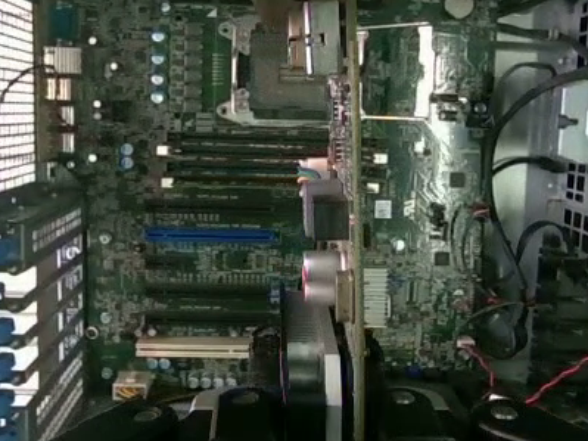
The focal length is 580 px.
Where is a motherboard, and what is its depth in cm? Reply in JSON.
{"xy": [193, 182], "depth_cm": 40.7}
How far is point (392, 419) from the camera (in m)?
0.10
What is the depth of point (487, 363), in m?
0.43
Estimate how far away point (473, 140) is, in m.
0.41
